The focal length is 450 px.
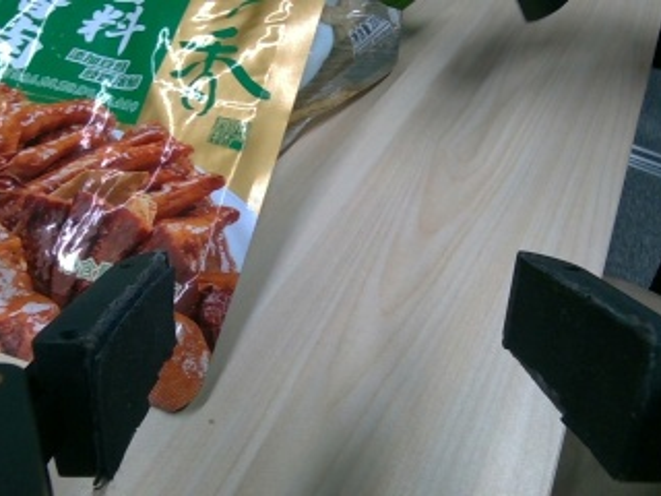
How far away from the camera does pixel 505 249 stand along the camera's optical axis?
0.186m

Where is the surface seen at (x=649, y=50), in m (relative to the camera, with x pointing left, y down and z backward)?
(-0.197, -0.122, -0.289)

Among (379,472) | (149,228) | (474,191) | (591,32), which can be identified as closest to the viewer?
(379,472)

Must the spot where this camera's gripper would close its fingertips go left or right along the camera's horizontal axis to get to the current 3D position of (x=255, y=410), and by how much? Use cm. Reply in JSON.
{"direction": "left", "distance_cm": 2.7}

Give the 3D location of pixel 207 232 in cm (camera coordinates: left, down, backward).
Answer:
(4.3, -0.5, -15.4)

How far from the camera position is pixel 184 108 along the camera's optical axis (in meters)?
0.170

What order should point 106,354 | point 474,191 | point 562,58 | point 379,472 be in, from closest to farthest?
point 106,354, point 379,472, point 474,191, point 562,58

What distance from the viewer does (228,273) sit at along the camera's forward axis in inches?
5.93

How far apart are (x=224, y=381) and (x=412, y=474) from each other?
0.210 feet

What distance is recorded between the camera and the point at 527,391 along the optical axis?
150 millimetres

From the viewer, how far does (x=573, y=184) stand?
212 millimetres

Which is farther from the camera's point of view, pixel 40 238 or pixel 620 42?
pixel 620 42

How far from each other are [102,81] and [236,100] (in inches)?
2.16

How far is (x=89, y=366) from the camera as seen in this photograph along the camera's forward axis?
6.1cm

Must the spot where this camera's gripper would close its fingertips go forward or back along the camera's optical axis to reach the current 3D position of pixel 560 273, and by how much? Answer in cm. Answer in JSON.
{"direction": "back", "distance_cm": 2.8}

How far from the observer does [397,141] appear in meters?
0.222

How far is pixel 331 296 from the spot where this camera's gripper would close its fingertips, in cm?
5.5

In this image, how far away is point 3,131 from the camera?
0.531 feet

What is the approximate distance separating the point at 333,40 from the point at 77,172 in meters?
0.133

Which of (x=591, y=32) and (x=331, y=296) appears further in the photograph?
(x=591, y=32)

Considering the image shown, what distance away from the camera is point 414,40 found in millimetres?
280

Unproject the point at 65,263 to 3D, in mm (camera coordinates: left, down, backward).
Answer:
(93, 5, -150)

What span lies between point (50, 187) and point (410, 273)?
138mm

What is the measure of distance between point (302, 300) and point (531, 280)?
0.090 m

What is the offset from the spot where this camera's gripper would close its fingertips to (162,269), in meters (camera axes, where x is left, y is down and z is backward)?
(0.037, -0.002, 0.025)

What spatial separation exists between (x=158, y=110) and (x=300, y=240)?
0.075 metres

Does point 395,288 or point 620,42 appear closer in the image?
point 395,288
